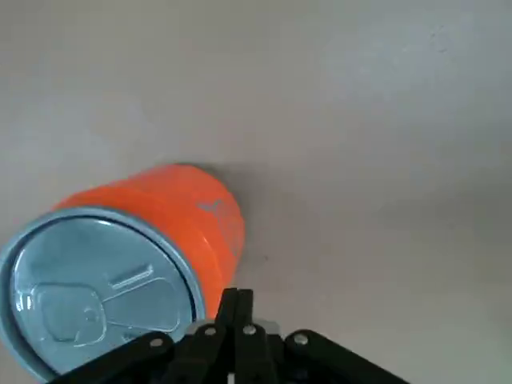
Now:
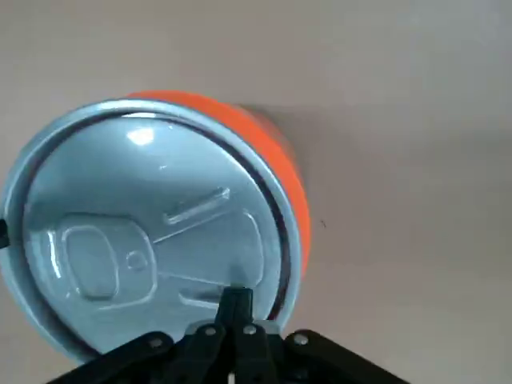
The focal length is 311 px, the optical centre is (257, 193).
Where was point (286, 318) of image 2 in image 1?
hidden
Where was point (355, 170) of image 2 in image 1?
[290, 215]
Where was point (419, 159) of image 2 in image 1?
[341, 206]
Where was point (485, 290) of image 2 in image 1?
[402, 311]
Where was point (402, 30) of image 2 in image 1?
[321, 104]
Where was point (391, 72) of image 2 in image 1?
[315, 136]
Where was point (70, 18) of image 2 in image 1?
[51, 92]
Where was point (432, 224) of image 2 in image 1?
[355, 258]
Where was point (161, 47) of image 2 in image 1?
[127, 116]
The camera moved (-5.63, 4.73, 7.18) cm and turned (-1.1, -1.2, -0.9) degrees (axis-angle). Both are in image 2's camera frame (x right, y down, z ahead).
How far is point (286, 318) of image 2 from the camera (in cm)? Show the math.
In image 1: hidden, so can't triangulate
Depth by eye ≈ 16.2 cm
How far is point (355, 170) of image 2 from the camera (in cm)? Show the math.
In image 1: (290, 215)
Lens distortion: small
With the camera's turn undone = (290, 215) rotated by (1.1, 1.2, 0.9) degrees = (296, 210)
Disparity in x = 296 − 355 = -59 px
Pixels from centre = 296 − 257 = 39 px
Depth = (focal length × move right − pixels from centre × move ahead) / disparity = (311 × (-5.63) − 39 × 7.18) / (-59) = (-1750.93 − 280.02) / (-59) = -2030.95 / (-59) = 34.4 cm
